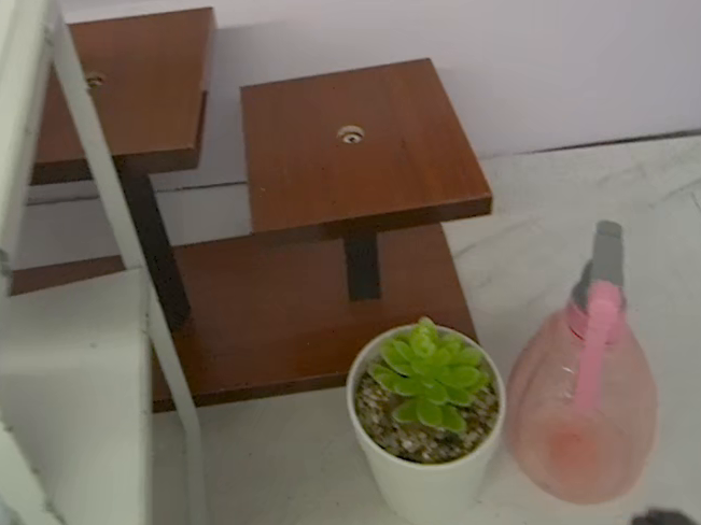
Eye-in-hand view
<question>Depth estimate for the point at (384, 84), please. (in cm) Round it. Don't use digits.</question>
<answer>fifty-three centimetres</answer>
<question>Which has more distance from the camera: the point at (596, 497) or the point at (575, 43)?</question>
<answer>the point at (575, 43)</answer>
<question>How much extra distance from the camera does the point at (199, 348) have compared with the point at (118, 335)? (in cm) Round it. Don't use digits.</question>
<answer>eighteen centimetres</answer>
